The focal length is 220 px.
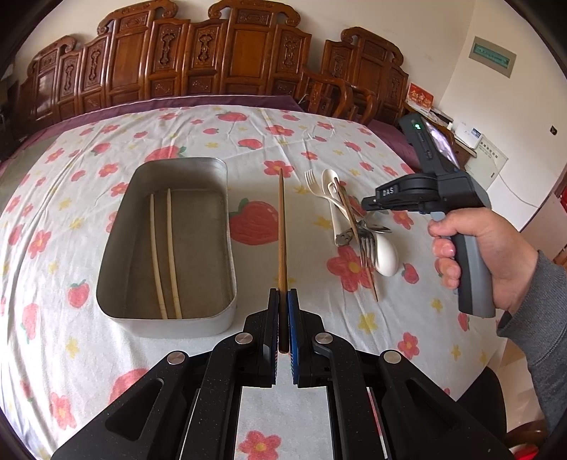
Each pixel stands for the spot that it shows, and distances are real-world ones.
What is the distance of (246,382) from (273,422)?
0.418 feet

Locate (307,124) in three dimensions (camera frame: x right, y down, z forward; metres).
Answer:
(0.068, -0.300, 0.568)

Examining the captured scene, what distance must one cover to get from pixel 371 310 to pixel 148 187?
0.33 m

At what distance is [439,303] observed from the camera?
0.825ft

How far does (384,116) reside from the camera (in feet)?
4.30

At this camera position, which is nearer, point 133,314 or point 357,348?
point 133,314

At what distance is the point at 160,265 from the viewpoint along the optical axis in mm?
209

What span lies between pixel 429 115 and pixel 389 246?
1765 mm

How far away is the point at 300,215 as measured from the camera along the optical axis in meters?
0.31

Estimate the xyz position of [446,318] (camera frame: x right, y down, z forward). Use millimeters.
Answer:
(240, 126, 236)

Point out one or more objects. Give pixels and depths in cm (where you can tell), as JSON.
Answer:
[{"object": "flowered tablecloth", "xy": [355, 141], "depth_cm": 56.7}, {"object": "wall panel", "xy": [491, 56]}]

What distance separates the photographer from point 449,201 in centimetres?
15.6

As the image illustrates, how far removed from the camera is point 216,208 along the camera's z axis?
0.920 ft

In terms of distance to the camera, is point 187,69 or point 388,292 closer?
point 388,292

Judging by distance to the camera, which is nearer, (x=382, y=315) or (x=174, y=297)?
(x=174, y=297)

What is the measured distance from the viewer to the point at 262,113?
0.56 metres

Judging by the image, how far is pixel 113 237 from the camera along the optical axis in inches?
6.40

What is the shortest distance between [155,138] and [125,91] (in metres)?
0.96
